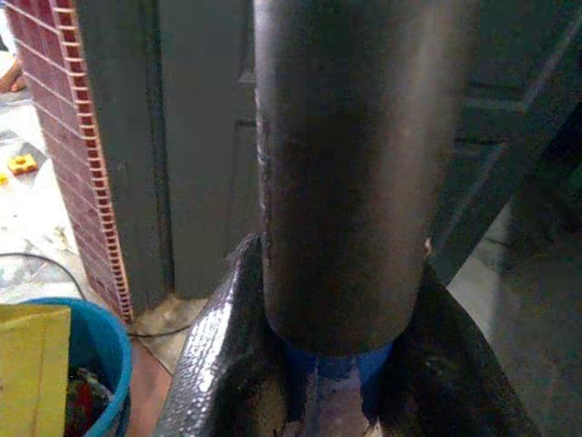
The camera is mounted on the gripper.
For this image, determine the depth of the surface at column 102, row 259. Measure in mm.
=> Measured from the camera, the surface at column 102, row 259 is 767 mm away.
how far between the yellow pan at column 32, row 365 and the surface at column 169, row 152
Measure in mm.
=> The estimated distance from the surface at column 169, row 152 to the yellow pan at column 32, row 365 is 381 mm.
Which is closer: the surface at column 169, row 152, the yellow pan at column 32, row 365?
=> Between the yellow pan at column 32, row 365 and the surface at column 169, row 152, the nearer to the camera turns out to be the yellow pan at column 32, row 365.
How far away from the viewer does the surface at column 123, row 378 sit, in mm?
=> The surface at column 123, row 378 is at a depth of 558 mm.
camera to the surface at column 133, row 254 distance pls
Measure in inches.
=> The surface at column 133, row 254 lies at roughly 29.8 in from the camera.
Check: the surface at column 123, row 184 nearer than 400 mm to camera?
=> no
